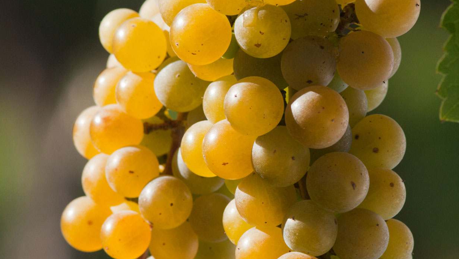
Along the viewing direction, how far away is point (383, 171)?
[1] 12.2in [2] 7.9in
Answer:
2
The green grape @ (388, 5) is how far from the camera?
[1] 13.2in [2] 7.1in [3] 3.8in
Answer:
2
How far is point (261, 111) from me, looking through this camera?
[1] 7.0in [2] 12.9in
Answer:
1
